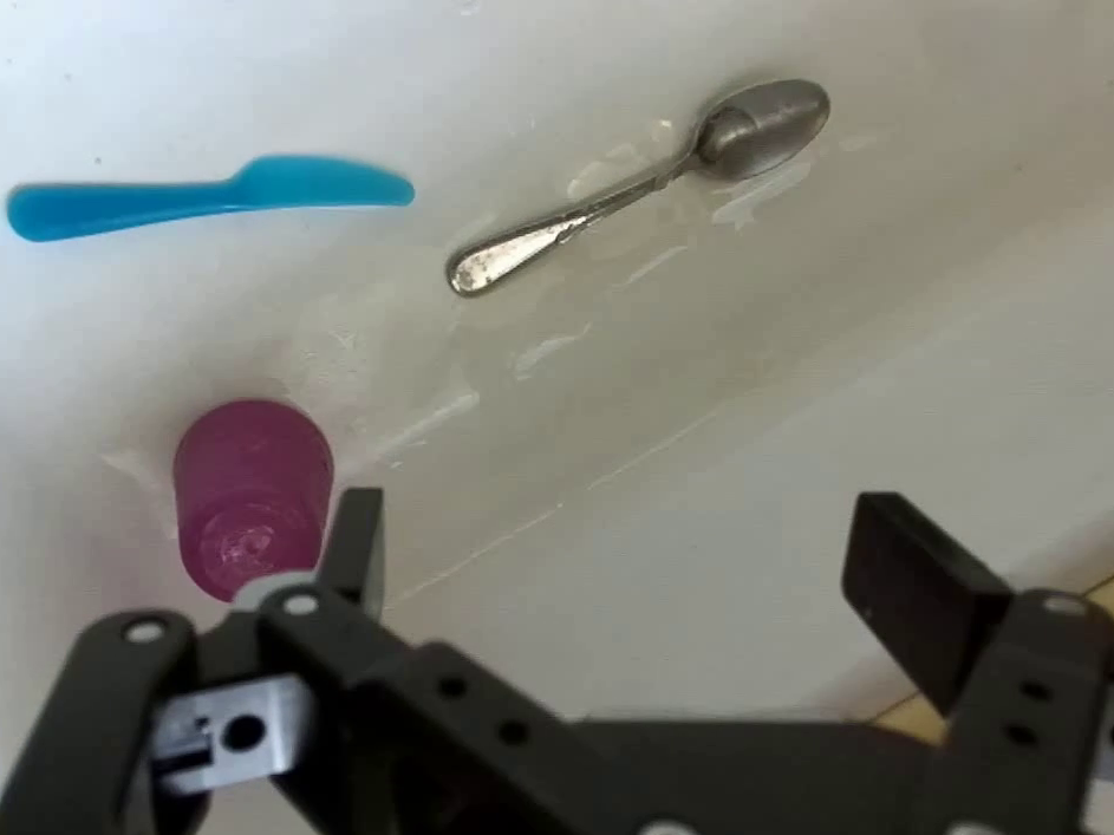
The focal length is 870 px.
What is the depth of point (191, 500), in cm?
35.7
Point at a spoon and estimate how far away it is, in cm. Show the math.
Pixel: (608, 204)
Edge pixels: (462, 297), (823, 91)
Span in the image = √((823 - 462)² + (297 - 91)²) = 416 px
Real span ≈ 19.2 cm
Depth = focal length × real span / span in the image = 870 × 19.2 / 416 = 40.2 cm
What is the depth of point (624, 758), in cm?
8.7
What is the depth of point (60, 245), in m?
0.378
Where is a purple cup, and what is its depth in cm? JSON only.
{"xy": [251, 473], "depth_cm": 35.6}
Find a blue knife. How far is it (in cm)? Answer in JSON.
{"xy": [204, 202], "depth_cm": 38.4}
